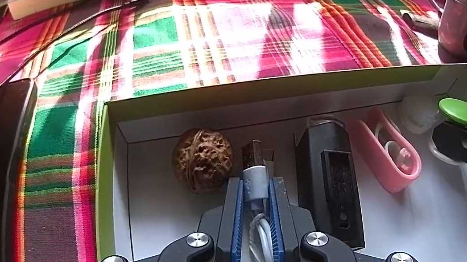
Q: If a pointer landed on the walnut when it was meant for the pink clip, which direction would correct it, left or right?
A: Right.
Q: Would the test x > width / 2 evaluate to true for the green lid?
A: Yes.
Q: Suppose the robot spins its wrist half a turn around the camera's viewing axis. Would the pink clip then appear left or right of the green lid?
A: Right.
